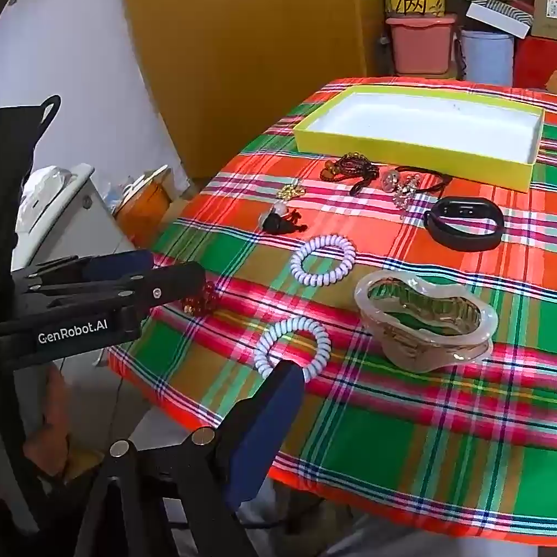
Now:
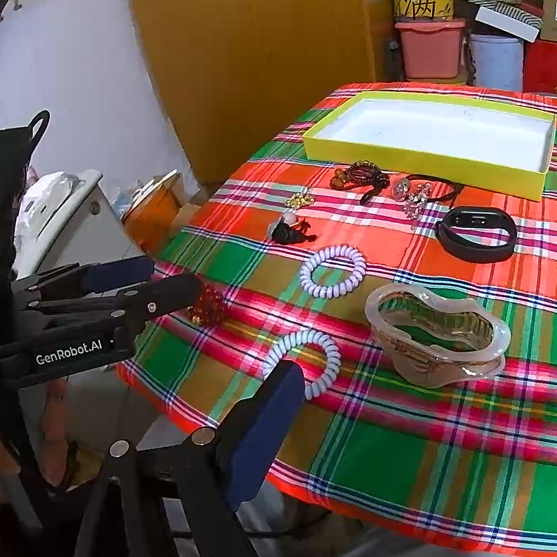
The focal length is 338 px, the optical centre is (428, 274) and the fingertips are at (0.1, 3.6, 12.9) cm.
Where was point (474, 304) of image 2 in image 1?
[462, 290]
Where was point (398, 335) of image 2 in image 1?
[387, 320]
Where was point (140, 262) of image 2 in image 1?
[136, 254]
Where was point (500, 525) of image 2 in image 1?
[491, 509]
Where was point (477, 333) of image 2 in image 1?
[465, 319]
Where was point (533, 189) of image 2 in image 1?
[521, 180]
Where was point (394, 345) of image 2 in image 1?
[383, 330]
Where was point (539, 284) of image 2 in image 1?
[526, 272]
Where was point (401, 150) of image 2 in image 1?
[390, 143]
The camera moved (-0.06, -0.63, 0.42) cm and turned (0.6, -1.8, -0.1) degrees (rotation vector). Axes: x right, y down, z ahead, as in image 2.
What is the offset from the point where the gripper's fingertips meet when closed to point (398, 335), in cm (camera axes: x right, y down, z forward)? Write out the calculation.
Match in image 1: (387, 320)
Lens distortion: small
Corrected for the turn = (387, 320) rotated by (-0.6, 1.8, 0.1) degrees = (398, 323)
Disparity in y = 323 - 335 = -12 px
Pixels from centre = 323 - 274 = 49 px
Depth = (focal length * move down - pixels from centre * move ahead) / disparity = (338 * (-0.63) - 49 * 0.42) / (-12) = (-212.94 - 20.58) / (-12) = -233.52 / (-12) = 19.5 cm
Right of the camera = (x - centre x) * depth / focal length = (398 - 428) * 19.5 / 338 = -1.7 cm
Down from the camera = (y - centre y) * depth / focal length = (335 - 274) * 19.5 / 338 = 3.5 cm
Offset = (right, down, depth) - fingertips = (-1.7, 3.5, 19.5) - (0.1, 3.6, 12.9) = (-1.8, -0.1, 6.6) cm
Would the fingertips close on that exact spot? no
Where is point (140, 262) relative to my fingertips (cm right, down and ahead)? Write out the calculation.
Match in image 1: (136, 254)
Lens distortion: too large to triangulate
Depth by eye ~ 17.5 cm
Right of the camera ~ -20.4 cm
Down from the camera ~ -0.8 cm
Offset = (right, down, depth) - fingertips = (-20.4, -0.8, 17.5) - (0.1, 3.6, 12.9) = (-20.5, -4.4, 4.6) cm
Would the fingertips close on that exact spot? no
